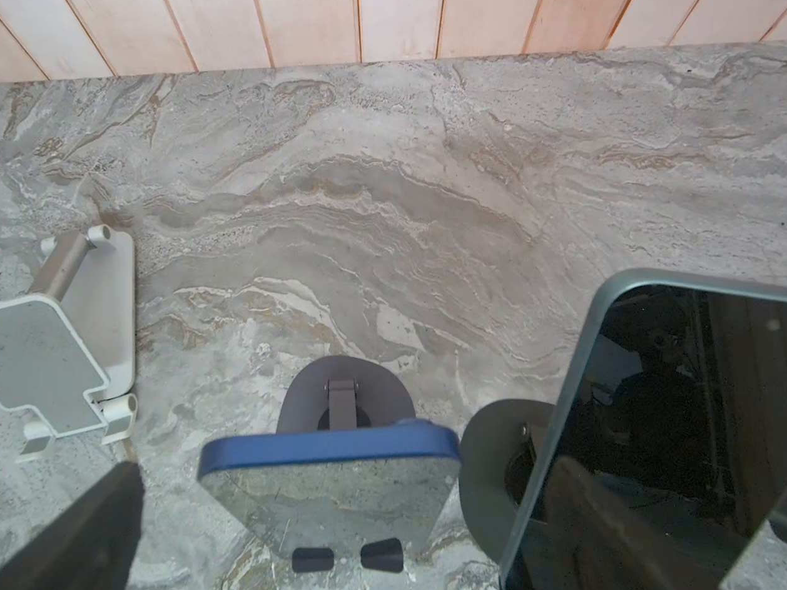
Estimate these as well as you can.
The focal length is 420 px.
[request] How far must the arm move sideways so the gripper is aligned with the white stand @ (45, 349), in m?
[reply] Approximately 0.159 m to the left.
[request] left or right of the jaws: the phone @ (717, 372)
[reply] Right for the phone @ (717, 372).
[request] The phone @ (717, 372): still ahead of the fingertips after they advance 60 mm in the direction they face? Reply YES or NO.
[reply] NO
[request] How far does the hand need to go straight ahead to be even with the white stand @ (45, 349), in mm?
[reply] 120 mm forward.
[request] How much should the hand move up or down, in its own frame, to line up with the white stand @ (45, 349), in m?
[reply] You'd move 0.063 m down.
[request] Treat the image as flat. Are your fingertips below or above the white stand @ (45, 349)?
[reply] The fingertips appear below the white stand @ (45, 349) in the image.
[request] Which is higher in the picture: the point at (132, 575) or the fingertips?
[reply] In the picture, the fingertips appear higher than the point at (132, 575).
